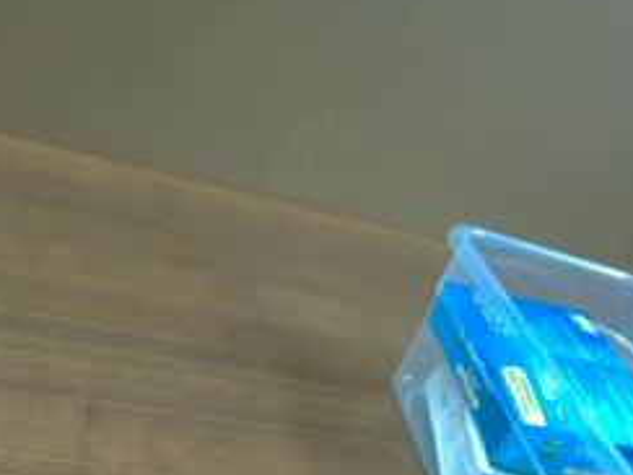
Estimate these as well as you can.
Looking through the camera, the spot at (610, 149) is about twenty-nine inches away.
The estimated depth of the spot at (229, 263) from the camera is twenty-two inches.
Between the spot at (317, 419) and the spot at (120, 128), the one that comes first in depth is the spot at (317, 419).
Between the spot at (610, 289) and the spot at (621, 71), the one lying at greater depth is the spot at (621, 71).
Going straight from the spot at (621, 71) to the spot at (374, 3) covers eight inches.
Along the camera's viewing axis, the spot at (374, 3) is twenty-four inches out.
